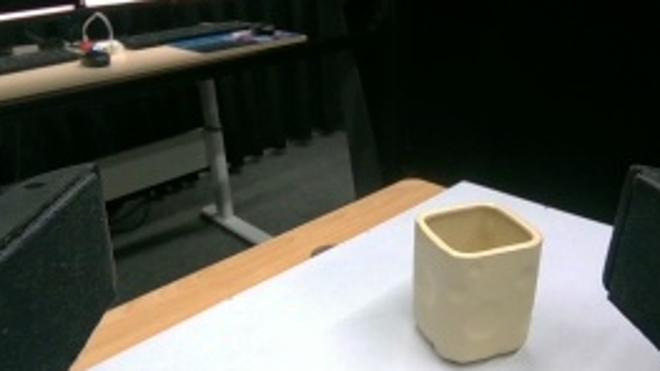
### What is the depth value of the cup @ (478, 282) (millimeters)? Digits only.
409

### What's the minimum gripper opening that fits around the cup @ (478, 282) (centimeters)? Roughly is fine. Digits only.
9

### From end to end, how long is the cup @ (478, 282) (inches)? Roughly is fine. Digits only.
5

